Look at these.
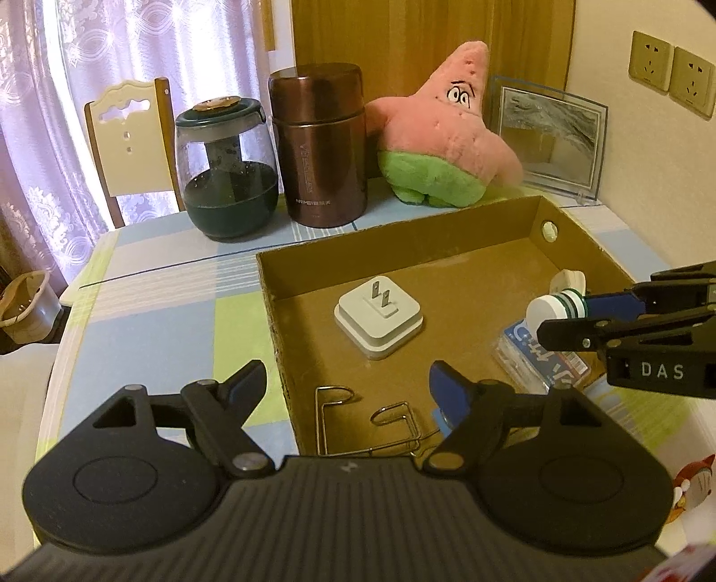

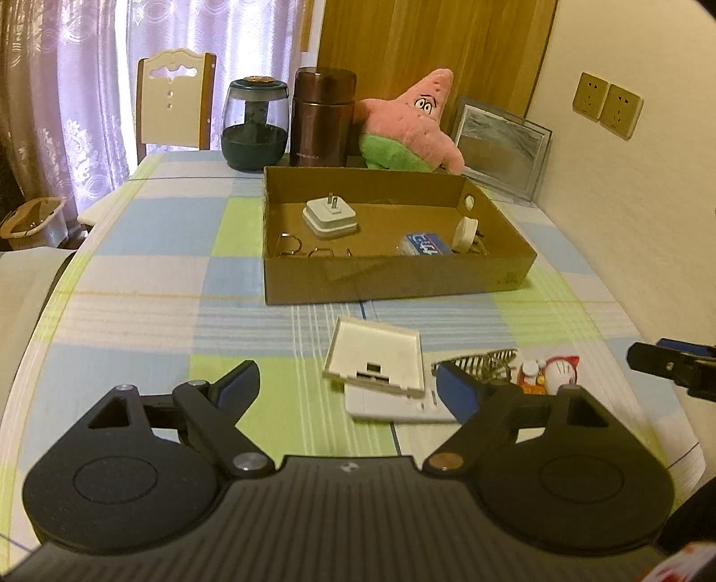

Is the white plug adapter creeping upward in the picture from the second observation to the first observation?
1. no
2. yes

1.

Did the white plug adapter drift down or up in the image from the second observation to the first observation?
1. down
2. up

1.

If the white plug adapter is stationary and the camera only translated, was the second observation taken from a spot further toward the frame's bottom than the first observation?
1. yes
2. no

1.

